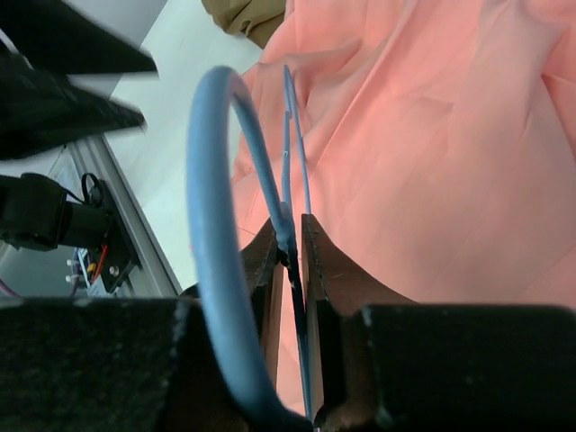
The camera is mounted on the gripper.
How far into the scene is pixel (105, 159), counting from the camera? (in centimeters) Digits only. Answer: 64.8
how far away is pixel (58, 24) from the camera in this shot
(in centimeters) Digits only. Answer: 21.7
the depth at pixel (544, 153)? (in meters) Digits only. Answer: 0.221
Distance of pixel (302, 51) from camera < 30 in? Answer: Yes
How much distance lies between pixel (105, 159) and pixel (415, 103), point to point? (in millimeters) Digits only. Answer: 554
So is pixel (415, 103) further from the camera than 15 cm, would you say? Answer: Yes
